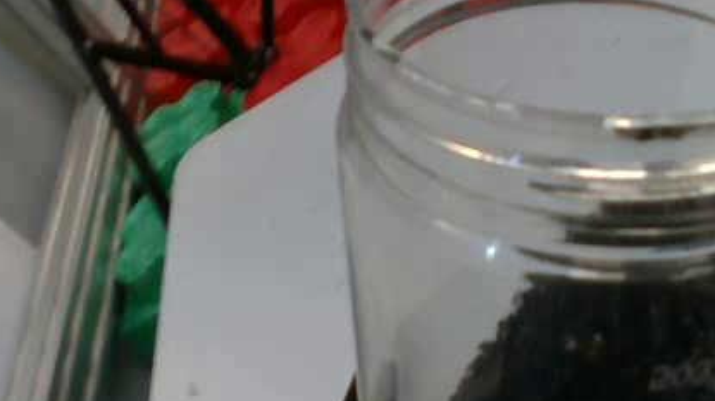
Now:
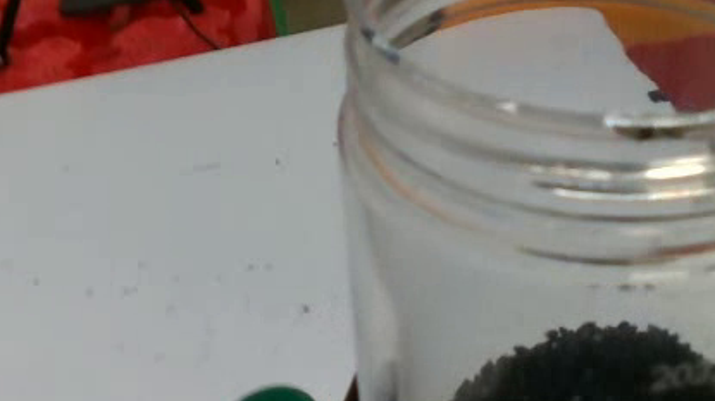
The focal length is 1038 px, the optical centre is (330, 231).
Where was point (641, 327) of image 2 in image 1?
moved
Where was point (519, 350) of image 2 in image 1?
moved
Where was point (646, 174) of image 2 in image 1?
moved
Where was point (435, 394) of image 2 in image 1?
moved
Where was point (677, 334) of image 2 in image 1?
moved
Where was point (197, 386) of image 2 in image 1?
hidden
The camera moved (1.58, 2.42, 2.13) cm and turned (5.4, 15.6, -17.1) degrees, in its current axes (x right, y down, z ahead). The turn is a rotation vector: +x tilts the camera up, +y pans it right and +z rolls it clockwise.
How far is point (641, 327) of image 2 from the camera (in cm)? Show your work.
Same point in image 1: it moved, so can't triangulate
Depth ≈ 11.4 cm
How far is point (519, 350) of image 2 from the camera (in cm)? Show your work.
Same point in image 1: it moved, so can't triangulate
Depth ≈ 11.9 cm
